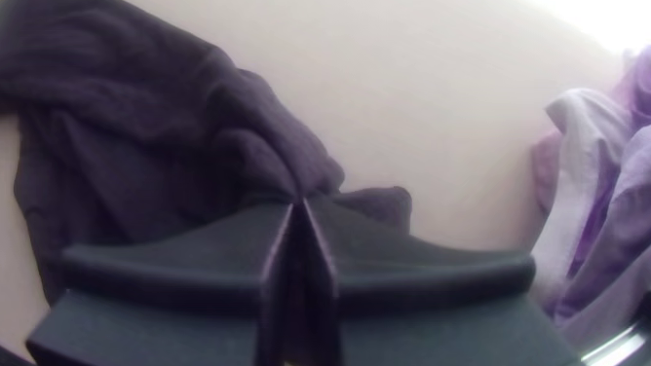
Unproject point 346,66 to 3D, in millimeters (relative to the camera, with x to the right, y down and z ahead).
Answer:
(17, -90, 249)

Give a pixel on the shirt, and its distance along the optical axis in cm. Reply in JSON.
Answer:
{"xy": [125, 125], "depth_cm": 21.1}

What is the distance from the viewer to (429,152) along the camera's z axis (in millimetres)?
233

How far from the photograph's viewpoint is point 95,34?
0.23m

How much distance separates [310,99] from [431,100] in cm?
9.3

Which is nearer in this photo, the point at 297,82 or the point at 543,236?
the point at 543,236

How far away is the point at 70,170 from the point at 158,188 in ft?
0.31

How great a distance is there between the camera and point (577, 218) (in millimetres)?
159

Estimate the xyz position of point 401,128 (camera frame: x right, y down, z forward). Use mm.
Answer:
(55, -39, 237)

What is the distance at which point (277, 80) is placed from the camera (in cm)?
24.8

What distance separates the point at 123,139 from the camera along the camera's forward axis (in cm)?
21.3

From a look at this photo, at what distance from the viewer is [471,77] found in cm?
24.6

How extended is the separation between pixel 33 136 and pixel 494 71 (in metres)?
0.42

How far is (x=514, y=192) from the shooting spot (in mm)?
225

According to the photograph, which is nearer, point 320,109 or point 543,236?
point 543,236

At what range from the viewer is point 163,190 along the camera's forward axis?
208 millimetres

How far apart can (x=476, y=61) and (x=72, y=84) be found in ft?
1.14
